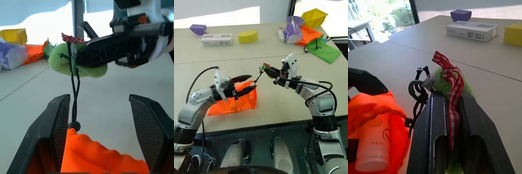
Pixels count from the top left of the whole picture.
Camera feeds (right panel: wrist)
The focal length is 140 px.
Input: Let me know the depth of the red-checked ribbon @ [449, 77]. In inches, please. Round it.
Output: 3
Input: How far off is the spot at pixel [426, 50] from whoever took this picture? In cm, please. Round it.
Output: 51
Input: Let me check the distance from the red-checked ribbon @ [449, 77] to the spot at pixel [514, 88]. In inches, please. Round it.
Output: 10
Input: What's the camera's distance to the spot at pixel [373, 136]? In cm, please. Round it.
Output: 20
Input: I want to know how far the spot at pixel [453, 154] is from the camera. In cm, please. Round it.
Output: 6
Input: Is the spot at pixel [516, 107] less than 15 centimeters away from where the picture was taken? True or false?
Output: false
